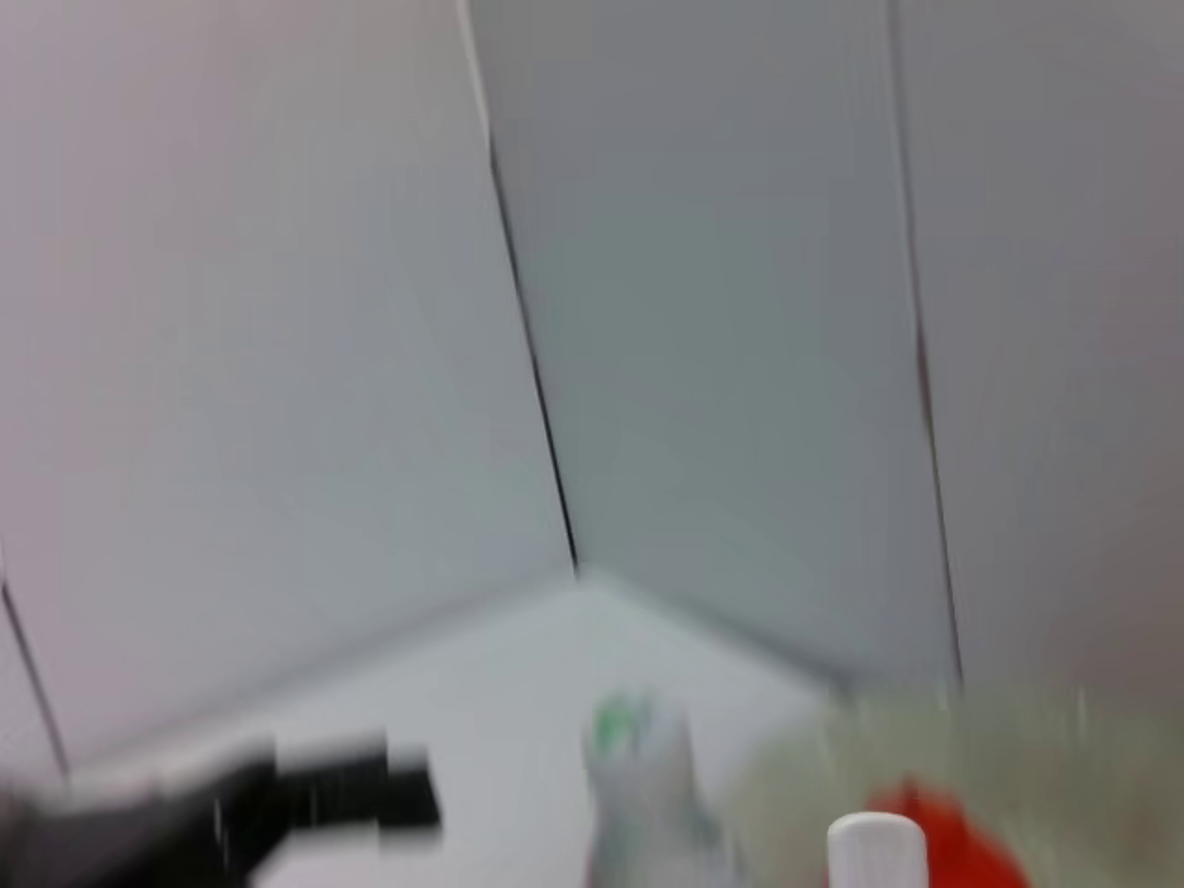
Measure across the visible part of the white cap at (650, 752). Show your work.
Physical size ≈ 3.2 cm
Endpoints: (585, 759), (690, 749)
Size in the image = √((690 - 585)² + (759 - 749)²) = 105 px
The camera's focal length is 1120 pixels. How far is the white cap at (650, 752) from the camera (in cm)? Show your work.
Depth = focal length · physical size / size in the image = 1120 · 3.2 / 105 = 34.1 cm
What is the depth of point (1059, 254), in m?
0.481
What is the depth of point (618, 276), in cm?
77.5
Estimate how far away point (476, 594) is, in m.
0.917
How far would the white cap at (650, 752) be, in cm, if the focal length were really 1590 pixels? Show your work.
Depth = focal length · physical size / size in the image = 1590 · 3.2 / 105 = 48.5 cm
